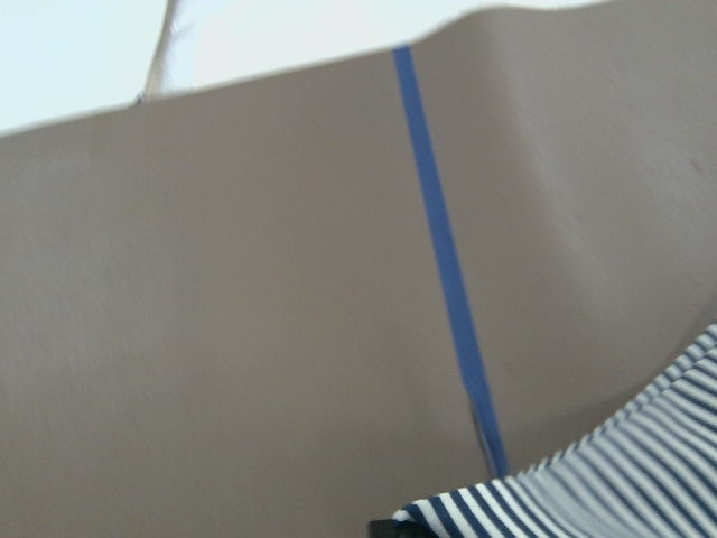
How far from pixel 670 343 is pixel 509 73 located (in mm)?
167

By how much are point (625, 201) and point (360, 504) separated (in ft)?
0.593

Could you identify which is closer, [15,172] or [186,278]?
[186,278]

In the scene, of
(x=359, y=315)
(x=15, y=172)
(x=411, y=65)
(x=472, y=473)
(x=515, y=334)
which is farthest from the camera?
(x=15, y=172)

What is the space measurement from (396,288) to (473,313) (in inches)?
1.51

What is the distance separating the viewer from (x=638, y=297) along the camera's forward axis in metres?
0.222

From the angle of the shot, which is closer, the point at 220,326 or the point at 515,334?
the point at 515,334

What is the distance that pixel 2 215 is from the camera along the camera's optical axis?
33.9 centimetres

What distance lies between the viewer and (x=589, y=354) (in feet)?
0.707

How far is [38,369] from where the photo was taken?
0.901ft

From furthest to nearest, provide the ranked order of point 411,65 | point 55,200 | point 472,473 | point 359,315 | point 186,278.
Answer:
point 55,200 > point 411,65 > point 186,278 > point 359,315 > point 472,473

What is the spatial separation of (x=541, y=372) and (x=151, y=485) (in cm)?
17.7

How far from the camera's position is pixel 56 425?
10.13 inches

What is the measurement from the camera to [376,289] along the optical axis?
0.824 ft

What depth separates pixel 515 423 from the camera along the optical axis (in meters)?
0.210

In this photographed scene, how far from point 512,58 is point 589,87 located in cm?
4.7

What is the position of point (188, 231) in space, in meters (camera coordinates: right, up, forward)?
(-0.096, 0.023, 0.295)

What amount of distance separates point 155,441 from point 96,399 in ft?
0.138

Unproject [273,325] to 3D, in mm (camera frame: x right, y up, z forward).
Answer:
(-42, -26, 255)

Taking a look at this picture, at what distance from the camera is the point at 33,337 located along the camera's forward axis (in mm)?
285

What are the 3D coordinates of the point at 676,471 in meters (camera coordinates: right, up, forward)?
(0.118, -0.074, 0.193)

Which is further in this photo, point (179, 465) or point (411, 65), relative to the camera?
point (411, 65)

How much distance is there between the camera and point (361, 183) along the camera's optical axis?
28.2 centimetres
